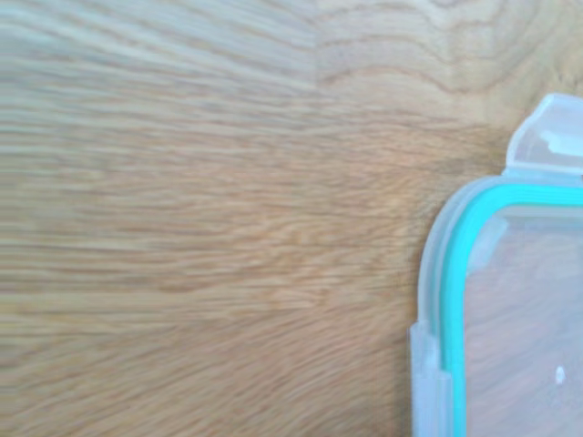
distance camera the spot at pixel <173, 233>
10.6 cm
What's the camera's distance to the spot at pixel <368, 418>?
13.7 cm
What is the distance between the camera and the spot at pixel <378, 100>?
14.2 cm
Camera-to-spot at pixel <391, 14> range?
14.6 cm
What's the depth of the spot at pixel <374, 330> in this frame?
14.0 cm
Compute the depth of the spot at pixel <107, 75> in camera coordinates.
9.9 cm
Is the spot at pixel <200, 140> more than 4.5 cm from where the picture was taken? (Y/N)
Y
